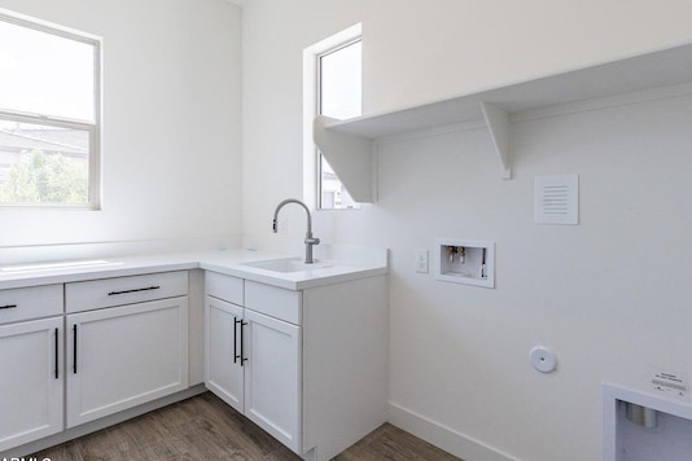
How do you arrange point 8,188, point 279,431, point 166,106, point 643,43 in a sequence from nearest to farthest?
1. point 643,43
2. point 279,431
3. point 8,188
4. point 166,106

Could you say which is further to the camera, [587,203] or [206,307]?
[206,307]

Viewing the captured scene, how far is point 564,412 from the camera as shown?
144cm

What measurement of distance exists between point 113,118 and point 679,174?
9.90 feet

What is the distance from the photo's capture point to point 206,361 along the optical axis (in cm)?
238

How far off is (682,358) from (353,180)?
4.95 ft

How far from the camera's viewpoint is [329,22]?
2.35 meters

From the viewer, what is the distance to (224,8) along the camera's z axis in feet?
9.96

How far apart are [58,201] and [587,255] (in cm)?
288

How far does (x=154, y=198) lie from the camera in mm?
2771

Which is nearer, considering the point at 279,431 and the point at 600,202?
the point at 600,202

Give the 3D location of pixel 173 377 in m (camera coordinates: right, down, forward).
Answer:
(-0.98, 0.84, 2.30)

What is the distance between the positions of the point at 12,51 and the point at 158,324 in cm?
180

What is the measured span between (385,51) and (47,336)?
2194 mm

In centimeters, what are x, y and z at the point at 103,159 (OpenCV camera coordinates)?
(-155, -46, 254)

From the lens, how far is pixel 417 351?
6.38 feet

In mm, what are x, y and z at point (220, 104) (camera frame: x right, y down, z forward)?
(-990, -1019, 3069)

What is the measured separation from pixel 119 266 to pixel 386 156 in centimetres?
156

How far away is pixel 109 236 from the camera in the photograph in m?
2.57

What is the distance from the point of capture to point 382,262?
2.06 meters

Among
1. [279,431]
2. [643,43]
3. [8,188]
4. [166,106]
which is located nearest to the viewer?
[643,43]

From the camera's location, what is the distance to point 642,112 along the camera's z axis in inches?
47.3
